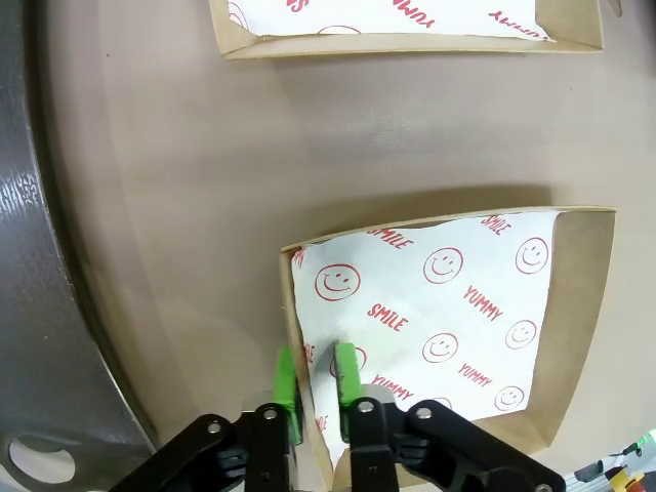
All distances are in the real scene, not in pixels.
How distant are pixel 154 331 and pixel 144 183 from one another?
0.229 ft

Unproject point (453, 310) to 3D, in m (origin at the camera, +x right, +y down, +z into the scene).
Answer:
(0.057, 0.027, 0.161)

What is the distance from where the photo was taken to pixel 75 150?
0.126 metres

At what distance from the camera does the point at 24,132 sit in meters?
0.117

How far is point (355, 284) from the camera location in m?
0.150

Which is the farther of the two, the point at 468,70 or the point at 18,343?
the point at 18,343

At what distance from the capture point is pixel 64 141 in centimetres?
12.4

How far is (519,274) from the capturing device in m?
0.156

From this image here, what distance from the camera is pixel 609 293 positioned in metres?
0.163

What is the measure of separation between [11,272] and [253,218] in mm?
135

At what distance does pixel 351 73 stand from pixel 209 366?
5.62 inches

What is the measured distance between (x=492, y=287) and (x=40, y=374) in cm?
25.3

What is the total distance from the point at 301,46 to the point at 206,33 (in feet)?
0.134

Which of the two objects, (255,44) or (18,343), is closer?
(255,44)

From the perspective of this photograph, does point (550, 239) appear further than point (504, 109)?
Yes

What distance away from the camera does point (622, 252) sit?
0.507 ft

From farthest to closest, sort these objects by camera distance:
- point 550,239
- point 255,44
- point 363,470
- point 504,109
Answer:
1. point 550,239
2. point 504,109
3. point 255,44
4. point 363,470

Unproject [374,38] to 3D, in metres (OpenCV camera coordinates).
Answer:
(0.016, -0.071, 0.110)

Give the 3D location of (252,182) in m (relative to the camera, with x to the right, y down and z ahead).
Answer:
(-0.028, -0.025, 0.136)

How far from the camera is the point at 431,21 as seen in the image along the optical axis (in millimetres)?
114

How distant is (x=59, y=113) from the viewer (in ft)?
0.393

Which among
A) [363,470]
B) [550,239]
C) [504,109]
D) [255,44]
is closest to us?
[363,470]

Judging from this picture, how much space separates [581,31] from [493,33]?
0.036m
